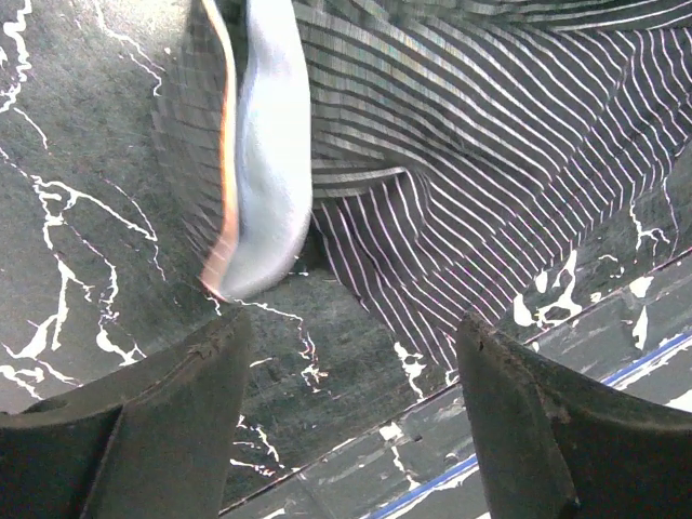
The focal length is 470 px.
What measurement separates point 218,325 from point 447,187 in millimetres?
115

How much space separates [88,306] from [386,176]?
123 millimetres

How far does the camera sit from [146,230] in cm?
16.9

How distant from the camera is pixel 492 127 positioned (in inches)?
7.49

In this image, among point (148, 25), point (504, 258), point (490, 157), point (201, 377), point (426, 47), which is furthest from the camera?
point (504, 258)

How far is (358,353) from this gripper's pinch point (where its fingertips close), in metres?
0.076

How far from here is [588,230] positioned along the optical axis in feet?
0.753

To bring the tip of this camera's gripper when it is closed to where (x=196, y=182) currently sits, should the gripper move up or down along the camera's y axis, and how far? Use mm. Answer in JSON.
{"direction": "up", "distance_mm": 47}

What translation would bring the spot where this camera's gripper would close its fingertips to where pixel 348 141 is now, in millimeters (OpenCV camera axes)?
(-1, -63, 25)

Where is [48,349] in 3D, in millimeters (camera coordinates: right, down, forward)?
(-112, 34, 178)

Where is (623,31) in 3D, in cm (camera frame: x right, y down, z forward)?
(11.5, -9.4, 18.8)

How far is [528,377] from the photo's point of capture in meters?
0.088

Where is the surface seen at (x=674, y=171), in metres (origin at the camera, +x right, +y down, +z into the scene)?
(0.166, -0.044, 0.229)

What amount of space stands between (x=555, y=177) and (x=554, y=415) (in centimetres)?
16.2

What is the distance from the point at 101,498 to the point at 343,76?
0.144 metres

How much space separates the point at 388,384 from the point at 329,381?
0.106 ft

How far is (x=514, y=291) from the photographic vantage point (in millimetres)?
232

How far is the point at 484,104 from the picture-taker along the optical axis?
18.5 cm

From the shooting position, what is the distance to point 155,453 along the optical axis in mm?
81

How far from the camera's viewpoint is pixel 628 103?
20.4 cm

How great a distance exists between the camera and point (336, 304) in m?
0.205

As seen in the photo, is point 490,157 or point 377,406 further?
point 377,406

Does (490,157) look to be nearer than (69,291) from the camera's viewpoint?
No

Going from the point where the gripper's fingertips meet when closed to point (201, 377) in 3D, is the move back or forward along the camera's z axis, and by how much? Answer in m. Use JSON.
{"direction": "back", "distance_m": 0.046}

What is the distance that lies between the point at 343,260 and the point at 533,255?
0.320 ft

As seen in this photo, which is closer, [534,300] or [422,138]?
[422,138]

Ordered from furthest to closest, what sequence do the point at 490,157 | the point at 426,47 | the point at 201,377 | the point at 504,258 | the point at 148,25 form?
the point at 504,258 > the point at 490,157 > the point at 426,47 > the point at 148,25 > the point at 201,377
